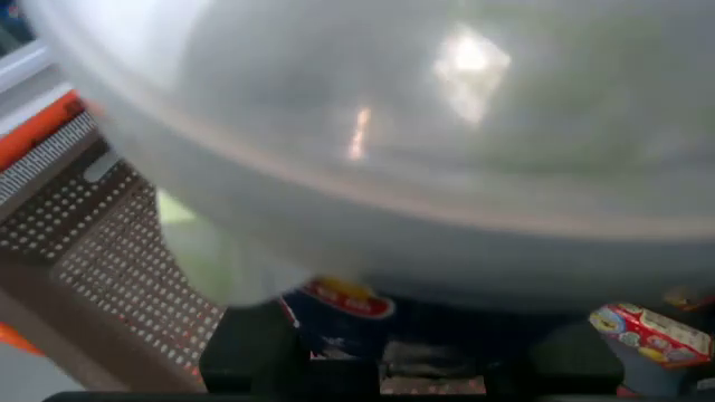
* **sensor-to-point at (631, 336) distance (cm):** 60.4
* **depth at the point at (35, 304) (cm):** 35.3
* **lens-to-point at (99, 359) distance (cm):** 32.9
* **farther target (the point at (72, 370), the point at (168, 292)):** point at (168, 292)
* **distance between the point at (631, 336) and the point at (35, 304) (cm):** 81.1
